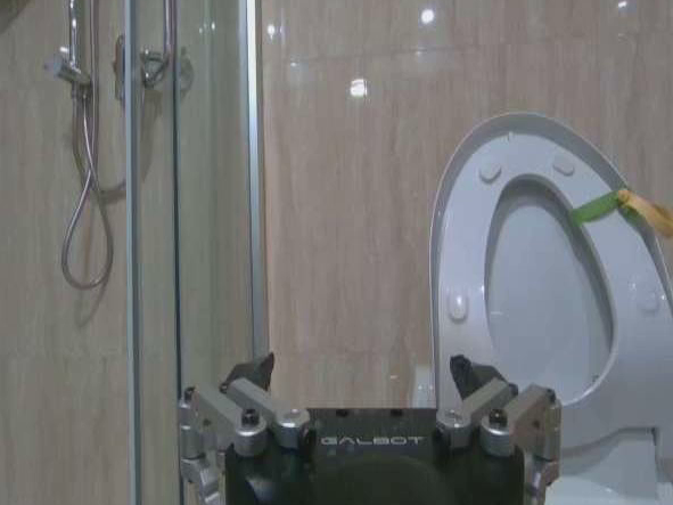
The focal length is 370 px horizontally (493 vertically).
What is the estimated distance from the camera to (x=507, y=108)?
944 mm

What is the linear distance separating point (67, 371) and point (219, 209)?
2.085ft

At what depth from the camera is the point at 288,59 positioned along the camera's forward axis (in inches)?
40.33

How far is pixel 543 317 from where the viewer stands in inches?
25.55

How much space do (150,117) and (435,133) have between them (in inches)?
26.60

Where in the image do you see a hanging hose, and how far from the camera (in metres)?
(87, 198), 1.081 metres

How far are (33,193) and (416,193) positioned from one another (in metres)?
1.110

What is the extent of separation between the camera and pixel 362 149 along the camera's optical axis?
100.3 centimetres

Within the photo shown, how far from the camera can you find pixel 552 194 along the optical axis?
0.667 metres

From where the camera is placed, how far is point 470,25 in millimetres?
952

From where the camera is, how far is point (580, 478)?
0.604 m

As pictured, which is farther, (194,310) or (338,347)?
(338,347)

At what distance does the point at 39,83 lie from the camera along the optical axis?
1115mm

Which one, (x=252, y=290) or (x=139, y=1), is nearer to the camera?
(x=139, y=1)

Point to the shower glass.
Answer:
[152,257]

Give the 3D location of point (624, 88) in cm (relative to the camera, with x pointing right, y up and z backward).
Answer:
(74.0, 31.6, -90.9)

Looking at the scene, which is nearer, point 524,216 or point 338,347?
point 524,216

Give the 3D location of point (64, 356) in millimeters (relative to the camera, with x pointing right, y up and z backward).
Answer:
(-779, -222, -1070)

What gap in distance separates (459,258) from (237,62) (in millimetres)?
713

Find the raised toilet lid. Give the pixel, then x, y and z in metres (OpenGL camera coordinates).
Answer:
(550, 291), at (0.389, -0.053, -0.655)
